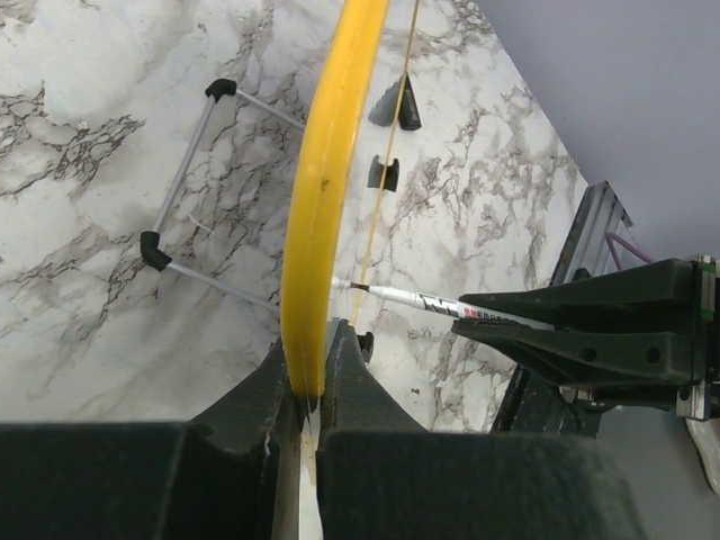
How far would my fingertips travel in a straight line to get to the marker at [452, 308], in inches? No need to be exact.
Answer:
7 inches
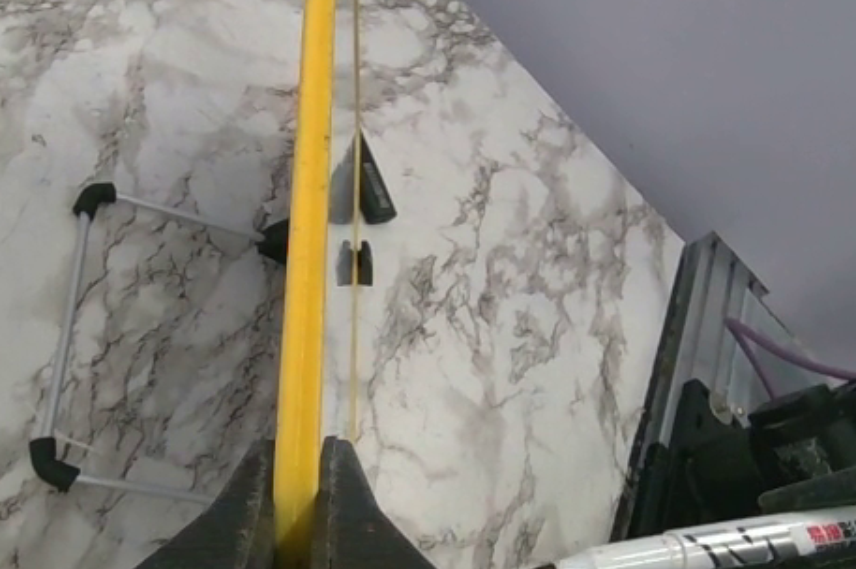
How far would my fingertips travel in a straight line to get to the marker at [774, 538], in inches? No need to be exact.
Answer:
4 inches
